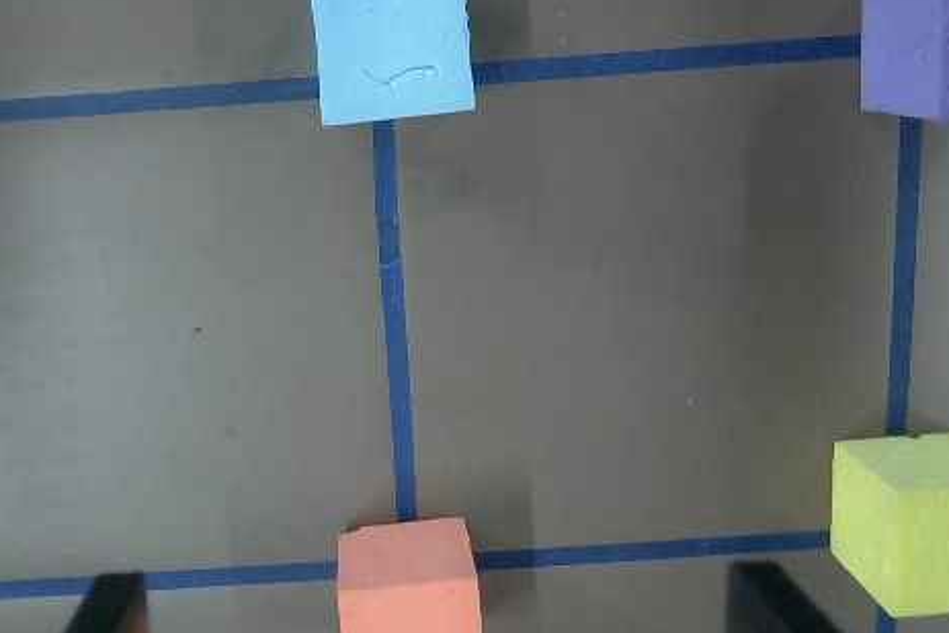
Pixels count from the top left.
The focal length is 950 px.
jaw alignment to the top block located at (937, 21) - right by 20.5 centimetres, up by 12.0 centimetres
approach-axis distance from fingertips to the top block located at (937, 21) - 21.4 centimetres
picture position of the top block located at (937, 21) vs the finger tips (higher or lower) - higher
